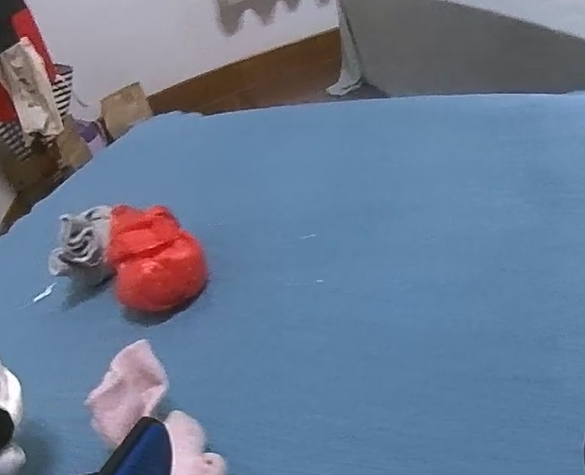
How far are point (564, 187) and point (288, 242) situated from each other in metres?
0.16

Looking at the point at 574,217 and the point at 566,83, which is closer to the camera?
the point at 574,217

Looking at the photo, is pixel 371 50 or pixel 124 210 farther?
pixel 371 50

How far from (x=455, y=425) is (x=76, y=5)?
2.50m

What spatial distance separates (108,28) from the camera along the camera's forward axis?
2.21m

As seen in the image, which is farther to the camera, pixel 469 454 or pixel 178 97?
pixel 178 97

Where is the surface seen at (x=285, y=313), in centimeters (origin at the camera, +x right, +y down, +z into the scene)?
(-0.4, 3.7, 25.1)

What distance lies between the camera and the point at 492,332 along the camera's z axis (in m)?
0.20

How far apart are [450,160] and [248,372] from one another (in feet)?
0.63

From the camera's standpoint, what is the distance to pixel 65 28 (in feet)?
7.04

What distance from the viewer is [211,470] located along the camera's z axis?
164 mm

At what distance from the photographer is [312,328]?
236mm

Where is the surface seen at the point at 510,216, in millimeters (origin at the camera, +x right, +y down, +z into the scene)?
(115, -12, 257)

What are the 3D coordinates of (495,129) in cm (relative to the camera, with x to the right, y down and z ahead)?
(14.2, -7.9, 34.3)

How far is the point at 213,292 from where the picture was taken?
0.28 meters

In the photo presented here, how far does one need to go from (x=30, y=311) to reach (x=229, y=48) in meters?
2.26

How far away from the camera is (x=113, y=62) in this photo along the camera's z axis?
2297 mm

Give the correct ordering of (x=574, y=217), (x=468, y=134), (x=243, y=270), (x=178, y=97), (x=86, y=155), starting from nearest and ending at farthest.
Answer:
(x=574, y=217) → (x=243, y=270) → (x=468, y=134) → (x=86, y=155) → (x=178, y=97)

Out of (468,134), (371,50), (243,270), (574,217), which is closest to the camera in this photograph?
(574,217)

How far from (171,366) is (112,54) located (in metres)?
2.38

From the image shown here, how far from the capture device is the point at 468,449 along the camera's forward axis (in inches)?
6.32

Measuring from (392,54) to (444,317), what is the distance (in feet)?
5.08

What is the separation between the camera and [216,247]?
32.6 centimetres
